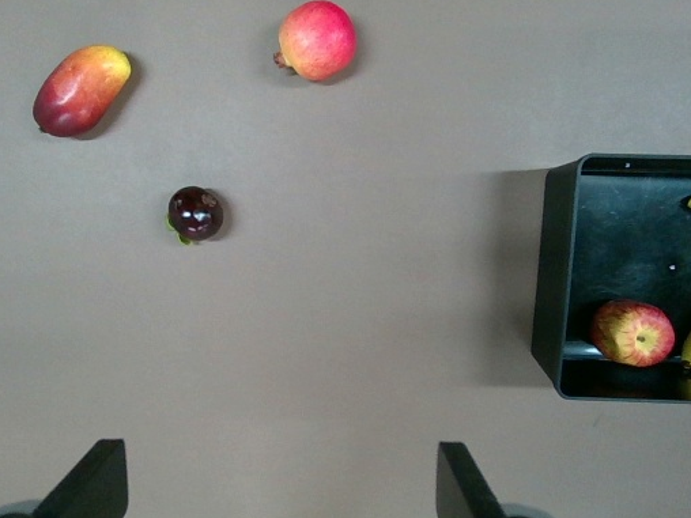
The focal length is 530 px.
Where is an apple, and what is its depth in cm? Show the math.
Pixel: (631, 332)
Opposite edges: (625, 363), (640, 302)
Apparent size = sqrt((640 - 625)**2 + (363 - 302)**2) = 63 px
Actual size ~ 6.6 cm
Distance from the camera = focal length * actual size / apparent size = 530 * 6.6 / 63 = 55.5 cm
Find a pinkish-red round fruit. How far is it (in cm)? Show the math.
Pixel: (317, 33)
Opposite edges: (301, 75), (334, 3)
Apparent size = sqrt((334 - 301)**2 + (75 - 3)**2) = 79 px
Actual size ~ 7.5 cm
Distance from the camera = focal length * actual size / apparent size = 530 * 7.5 / 79 = 50.3 cm
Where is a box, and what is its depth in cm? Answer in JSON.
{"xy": [623, 235], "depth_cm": 59.4}
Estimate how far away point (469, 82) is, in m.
0.579
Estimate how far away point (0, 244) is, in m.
0.636
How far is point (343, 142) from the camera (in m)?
0.597
